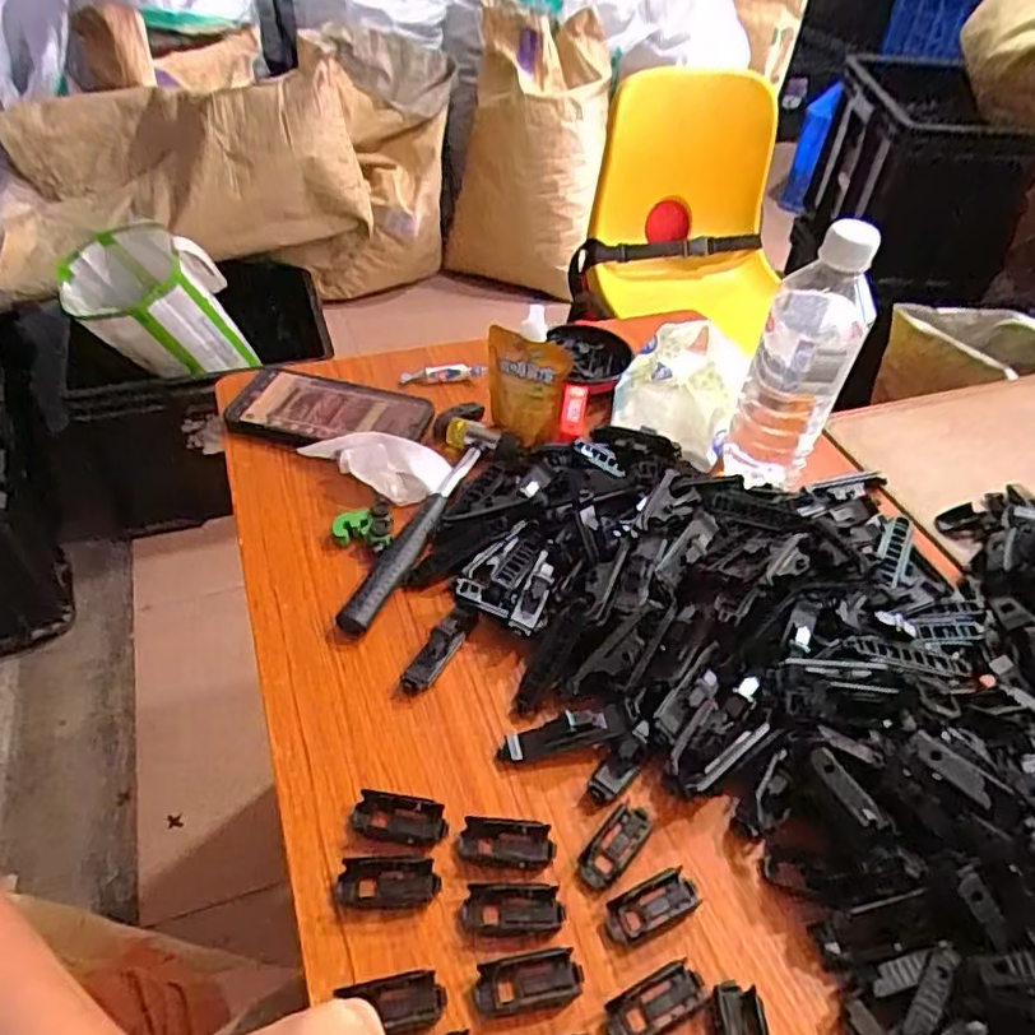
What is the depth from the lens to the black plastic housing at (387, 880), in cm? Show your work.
Edge pixels: (333, 885), (441, 885)
Actual span across the view ≈ 5.4 cm
Span in pixels = 441 − 333 = 108 px
Focal length ≈ 750 px
Distance = focal length × actual span / span in pixels = 750 × 5.4 / 108 = 37.5 cm
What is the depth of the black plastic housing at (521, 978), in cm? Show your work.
Edge pixels: (471, 995), (583, 972)
Actual span across the view ≈ 5.3 cm
Span in pixels = √((583 − 471)² + (995 − 972)²) = 114 px
Distance = focal length × actual span / span in pixels = 750 × 5.3 / 114 = 34.9 cm
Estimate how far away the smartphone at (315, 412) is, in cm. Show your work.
Edge pixels: (236, 396), (424, 436)
Actual span across the view ≈ 16.1 cm
Span in pixels = √((424 − 236)² + (436 − 396)²) = 192 px
Distance = focal length × actual span / span in pixels = 750 × 16.1 / 192 = 62.9 cm
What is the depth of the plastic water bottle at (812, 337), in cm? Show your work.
Edge pixels: (868, 224), (745, 484)
Actual span across the view ≈ 21.1 cm
Span in pixels = √((868 − 745)² + (484 − 224)²) = 288 px
Distance = focal length × actual span / span in pixels = 750 × 21.1 / 288 = 54.9 cm
